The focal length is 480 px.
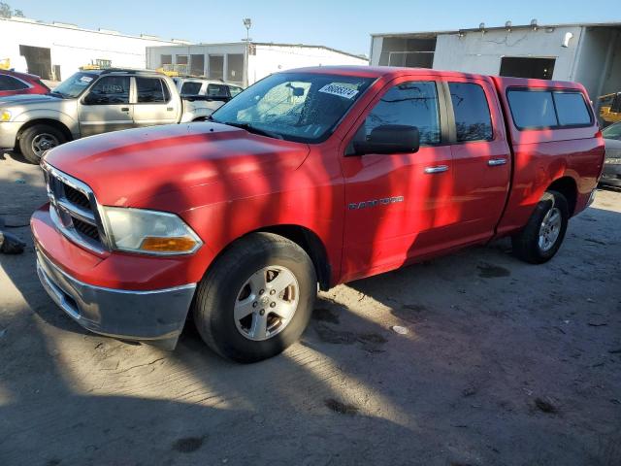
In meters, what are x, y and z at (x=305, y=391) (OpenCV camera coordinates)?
(-0.03, 0.95, 2.90)

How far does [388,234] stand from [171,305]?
169cm

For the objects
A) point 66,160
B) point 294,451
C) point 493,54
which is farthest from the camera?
point 493,54

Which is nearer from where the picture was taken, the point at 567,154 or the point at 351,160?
the point at 351,160

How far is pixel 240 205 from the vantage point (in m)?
2.72

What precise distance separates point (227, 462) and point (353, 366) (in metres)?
1.13

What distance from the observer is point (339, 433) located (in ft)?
8.42

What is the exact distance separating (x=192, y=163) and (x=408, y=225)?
1.74 meters

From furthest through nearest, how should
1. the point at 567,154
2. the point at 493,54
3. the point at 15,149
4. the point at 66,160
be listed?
the point at 493,54 > the point at 15,149 > the point at 567,154 > the point at 66,160

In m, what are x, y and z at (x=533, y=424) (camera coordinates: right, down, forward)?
(1.26, 1.09, 2.75)

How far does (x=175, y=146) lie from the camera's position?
3.09 m

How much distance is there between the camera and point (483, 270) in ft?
16.9

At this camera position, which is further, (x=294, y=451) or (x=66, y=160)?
(x=66, y=160)

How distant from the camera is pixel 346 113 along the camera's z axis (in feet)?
10.9

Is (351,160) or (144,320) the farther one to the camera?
(351,160)

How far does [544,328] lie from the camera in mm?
3955

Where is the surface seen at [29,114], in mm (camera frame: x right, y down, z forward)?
(-4756, -2013, 8203)

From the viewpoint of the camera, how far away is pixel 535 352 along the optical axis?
11.7 ft

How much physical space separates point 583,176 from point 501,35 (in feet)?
62.3

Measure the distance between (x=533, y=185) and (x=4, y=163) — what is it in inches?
331

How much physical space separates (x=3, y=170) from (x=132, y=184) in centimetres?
676

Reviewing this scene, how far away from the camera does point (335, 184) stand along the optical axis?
3139mm

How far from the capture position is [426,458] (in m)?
2.43
